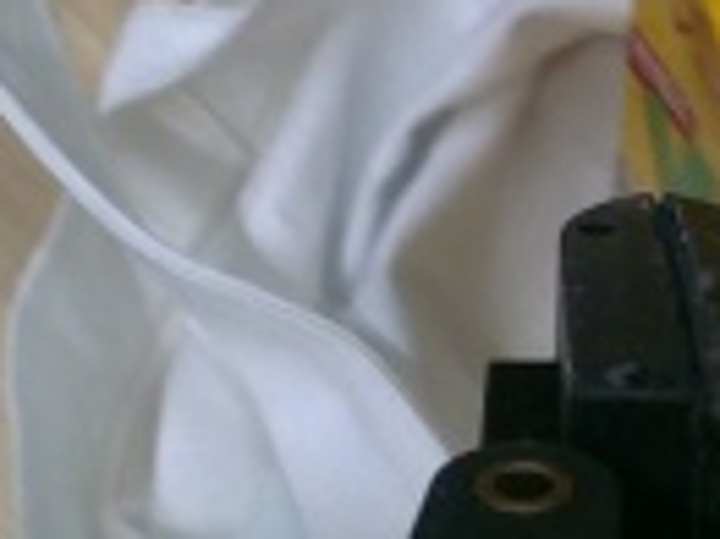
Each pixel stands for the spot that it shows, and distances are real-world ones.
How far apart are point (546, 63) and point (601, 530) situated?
16.7 centimetres

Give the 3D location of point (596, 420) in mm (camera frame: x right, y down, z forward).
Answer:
(15, 10, 75)

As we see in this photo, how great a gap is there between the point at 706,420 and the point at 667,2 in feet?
0.20

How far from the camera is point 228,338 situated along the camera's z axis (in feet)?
0.61

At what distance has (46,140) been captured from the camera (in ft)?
0.58

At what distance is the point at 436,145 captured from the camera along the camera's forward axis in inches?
7.85

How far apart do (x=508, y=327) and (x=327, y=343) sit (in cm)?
5.1

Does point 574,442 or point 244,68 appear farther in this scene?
point 244,68

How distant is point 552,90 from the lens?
22.2 centimetres

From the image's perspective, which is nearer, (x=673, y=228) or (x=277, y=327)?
(x=673, y=228)

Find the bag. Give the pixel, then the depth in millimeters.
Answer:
(277,96), 212 millimeters

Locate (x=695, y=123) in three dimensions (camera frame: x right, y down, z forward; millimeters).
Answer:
(36, -15, 123)

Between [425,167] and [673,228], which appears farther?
[425,167]

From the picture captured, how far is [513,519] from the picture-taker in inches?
2.65

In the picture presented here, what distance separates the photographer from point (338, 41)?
209 mm

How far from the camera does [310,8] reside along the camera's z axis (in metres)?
0.20

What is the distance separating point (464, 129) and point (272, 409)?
56mm

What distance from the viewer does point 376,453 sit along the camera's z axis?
0.17 m
